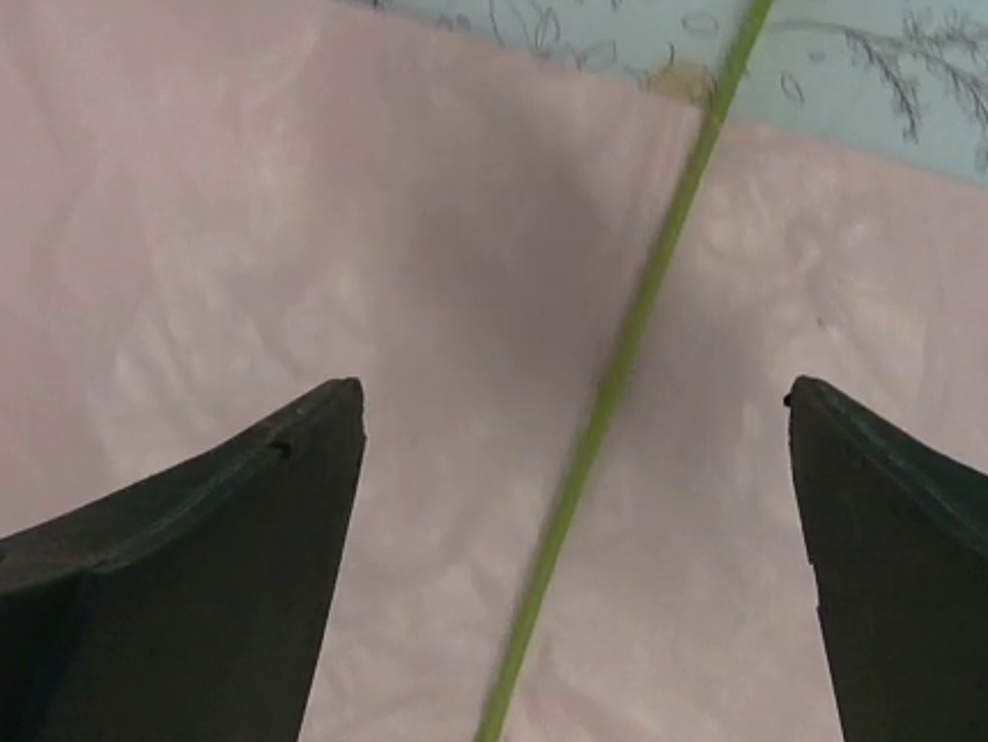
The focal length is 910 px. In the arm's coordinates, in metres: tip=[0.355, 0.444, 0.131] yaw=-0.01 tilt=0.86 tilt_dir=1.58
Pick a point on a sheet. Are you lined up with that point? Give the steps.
Sheet: at (159, 191)
Where the gripper would land if it went straight down: (584, 347)
Error right in the image: about -0.118 m
Error up in the image: about 0.043 m
Image right, in the arm's axes = (cos(yaw), sin(yaw)) = (cos(-0.01), sin(-0.01)) = (1.000, -0.010)
Image up, in the arm's axes = (-sin(yaw), cos(yaw)) = (0.010, 1.000)
Move = error right * image right + error up * image up = -0.118 * (1.000, -0.010) + 0.043 * (0.010, 1.000) = (-0.118, 0.044) m
New position = tip + move = (0.355, 0.444) + (-0.118, 0.044) = (0.237, 0.488) m
Length of the move = sqrt((-0.118)^2 + 0.044^2) = 0.126 m
Lined up (within 0.02 m)? 0.126 >= 0.02, so no
